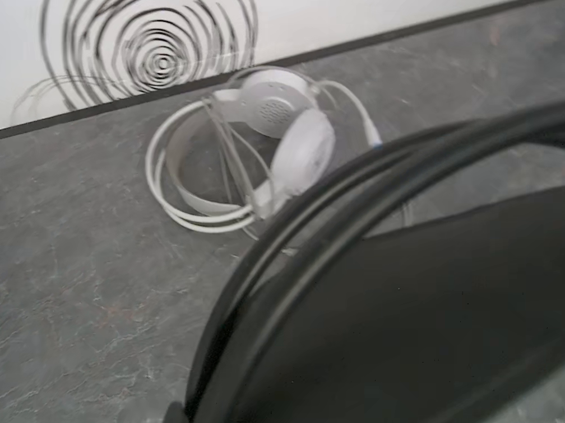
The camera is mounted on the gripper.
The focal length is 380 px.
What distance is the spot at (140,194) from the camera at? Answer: 46.0 cm from the camera.
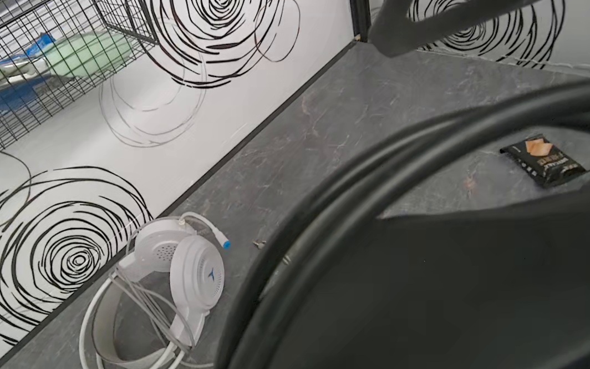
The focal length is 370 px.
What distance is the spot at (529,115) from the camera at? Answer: 7.7 cm from the camera.
